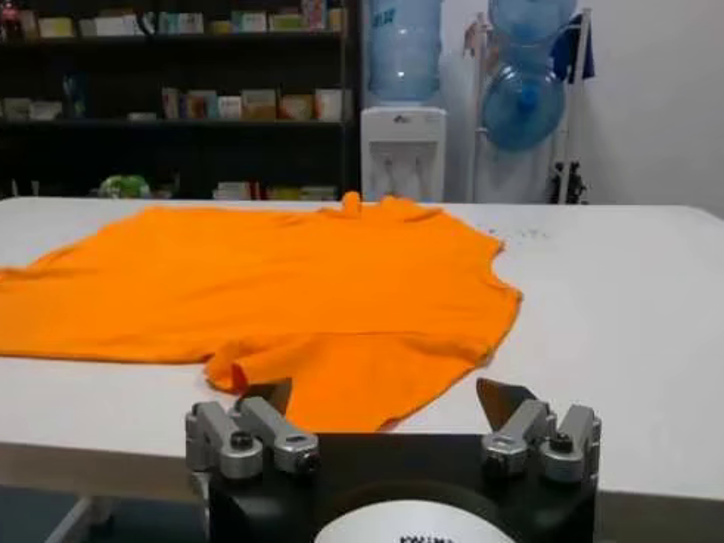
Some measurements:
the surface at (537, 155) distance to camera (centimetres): 202.7
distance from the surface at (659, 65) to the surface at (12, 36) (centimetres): 256.0
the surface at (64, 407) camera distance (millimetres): 320
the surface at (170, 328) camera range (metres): 0.420
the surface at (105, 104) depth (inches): 87.6
